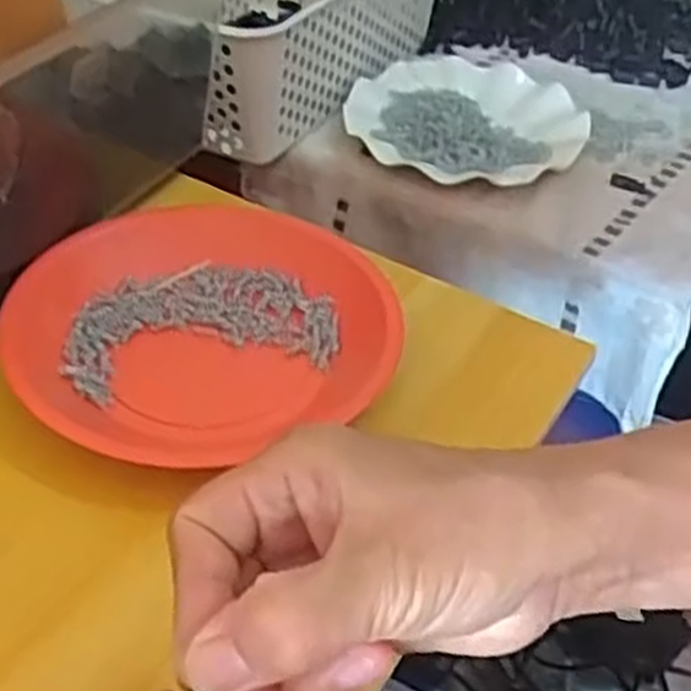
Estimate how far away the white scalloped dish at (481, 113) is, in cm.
76.5
